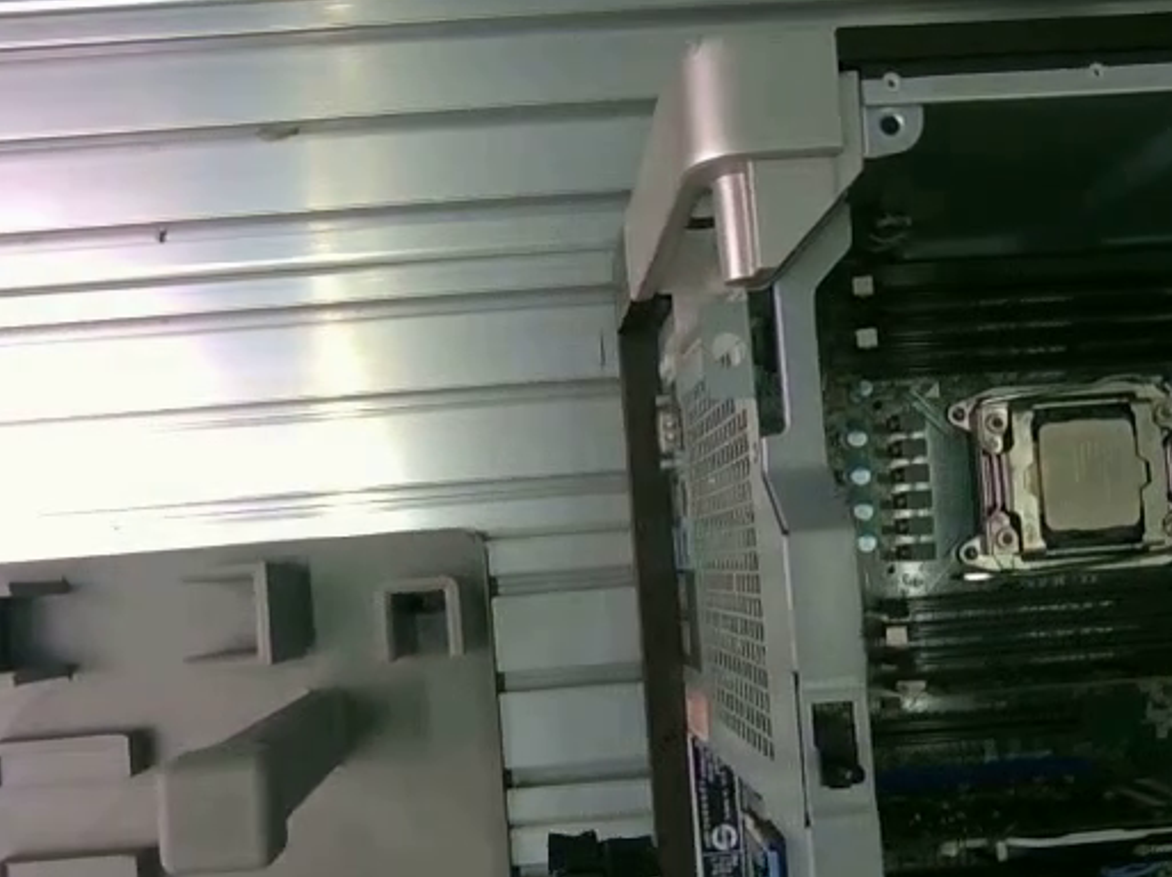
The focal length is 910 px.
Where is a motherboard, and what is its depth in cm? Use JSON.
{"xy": [1054, 425], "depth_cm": 35.5}
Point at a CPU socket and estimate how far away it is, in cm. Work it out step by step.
Location: (1079, 462)
Edges: (1072, 387), (1084, 565)
Size in the image = sqrt((1084 - 1072)^2 + (565 - 387)^2) = 178 px
Actual size ≈ 7.2 cm
Depth = focal length * actual size / size in the image = 910 * 7.2 / 178 = 36.8 cm
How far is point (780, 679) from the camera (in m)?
0.218
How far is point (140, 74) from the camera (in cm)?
37.7
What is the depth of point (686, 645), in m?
0.345
